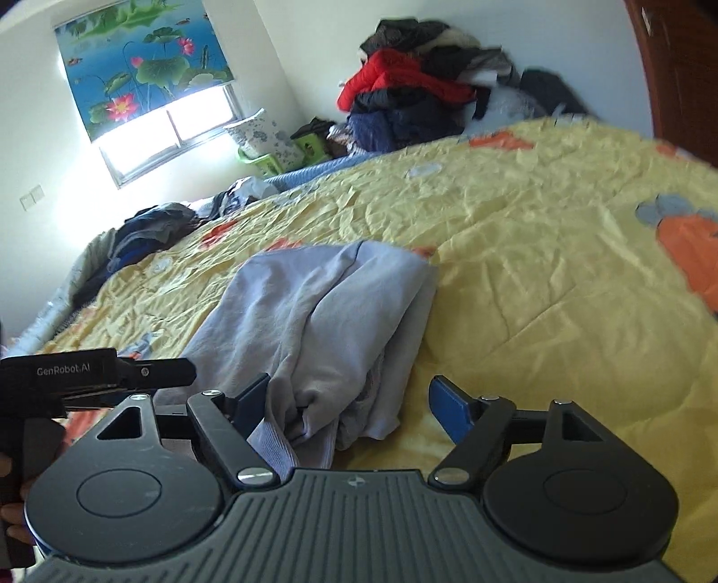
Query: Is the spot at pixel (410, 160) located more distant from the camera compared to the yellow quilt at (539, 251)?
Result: yes
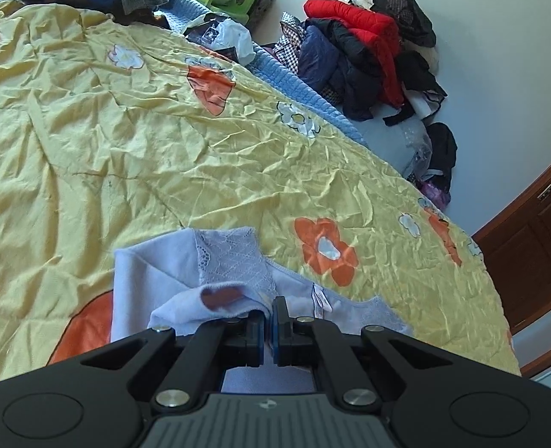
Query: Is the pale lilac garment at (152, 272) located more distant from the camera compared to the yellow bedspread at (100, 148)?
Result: no
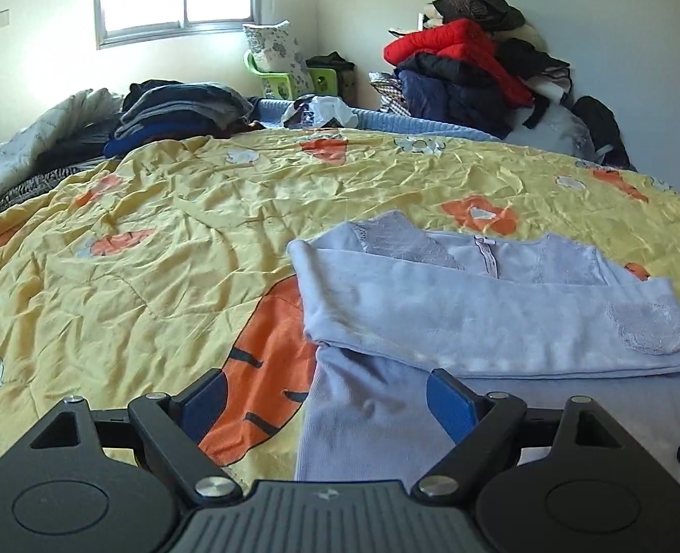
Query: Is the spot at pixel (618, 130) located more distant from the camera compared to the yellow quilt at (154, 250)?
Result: yes
